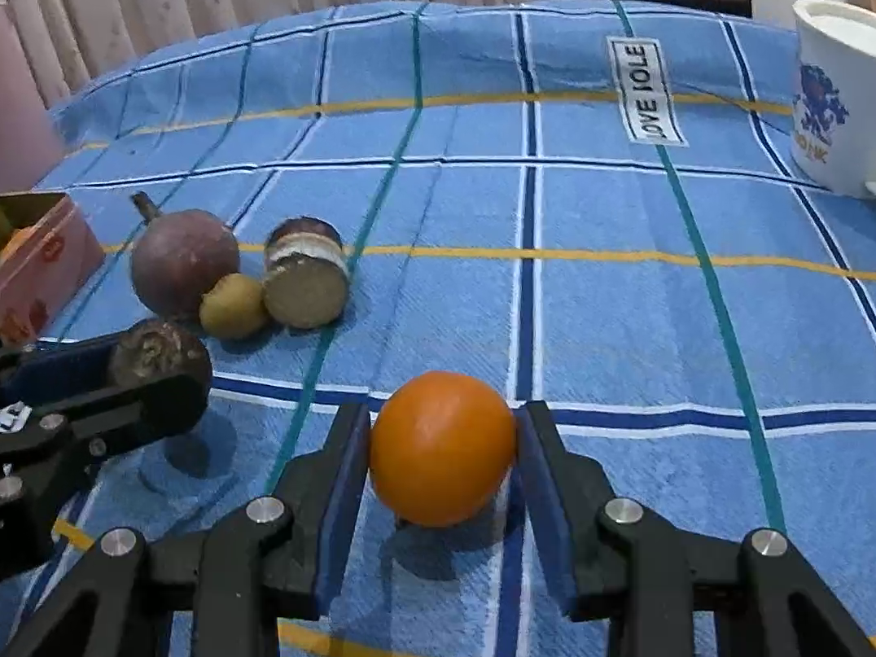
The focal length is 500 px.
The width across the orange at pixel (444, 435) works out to 3.2 centimeters.
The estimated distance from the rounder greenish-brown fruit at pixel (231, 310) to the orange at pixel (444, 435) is 11.2 centimeters.
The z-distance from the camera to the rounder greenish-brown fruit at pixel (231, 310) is 18.1 centimeters.
